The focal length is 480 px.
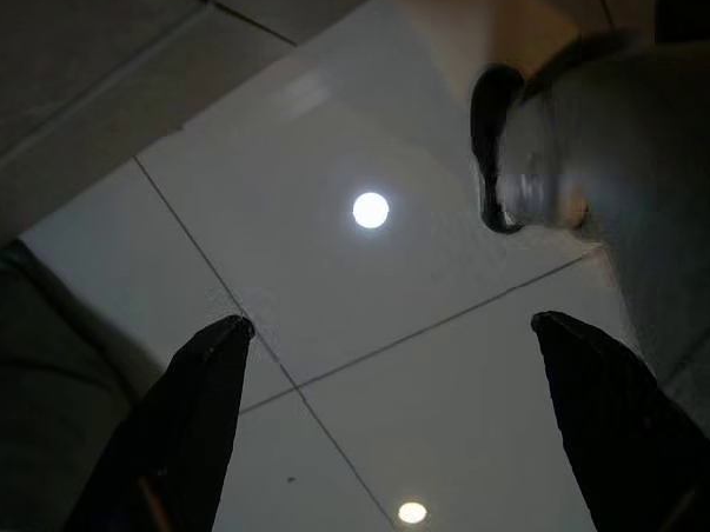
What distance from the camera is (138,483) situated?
6.5cm

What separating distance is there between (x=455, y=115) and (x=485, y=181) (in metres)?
0.090

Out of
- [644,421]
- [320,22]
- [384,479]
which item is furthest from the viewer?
[384,479]

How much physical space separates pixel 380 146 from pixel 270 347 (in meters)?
0.344

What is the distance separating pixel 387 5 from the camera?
54.0 cm

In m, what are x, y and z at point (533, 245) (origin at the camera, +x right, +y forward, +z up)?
(0.235, 0.619, 0.028)

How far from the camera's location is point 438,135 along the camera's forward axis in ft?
1.952

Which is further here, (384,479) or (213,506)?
(384,479)

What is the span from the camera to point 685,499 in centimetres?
6.5

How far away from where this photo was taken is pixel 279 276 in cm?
68.8

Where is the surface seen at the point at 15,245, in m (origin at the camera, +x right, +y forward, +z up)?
(-0.497, 0.693, 0.030)

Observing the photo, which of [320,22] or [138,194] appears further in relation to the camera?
[138,194]

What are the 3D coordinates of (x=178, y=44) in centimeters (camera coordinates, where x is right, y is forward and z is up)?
(-11.7, 31.3, 14.8)

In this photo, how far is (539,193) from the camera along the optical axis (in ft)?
0.912

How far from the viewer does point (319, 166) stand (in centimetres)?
62.7

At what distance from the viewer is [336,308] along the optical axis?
2.274 feet

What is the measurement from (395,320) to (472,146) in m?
0.265

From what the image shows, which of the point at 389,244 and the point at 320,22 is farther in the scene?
the point at 389,244

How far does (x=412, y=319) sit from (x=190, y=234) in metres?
0.344

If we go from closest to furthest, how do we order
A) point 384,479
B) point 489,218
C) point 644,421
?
1. point 644,421
2. point 489,218
3. point 384,479

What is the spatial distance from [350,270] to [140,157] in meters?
0.334

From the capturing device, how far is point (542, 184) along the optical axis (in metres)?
0.268

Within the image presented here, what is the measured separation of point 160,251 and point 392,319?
353mm
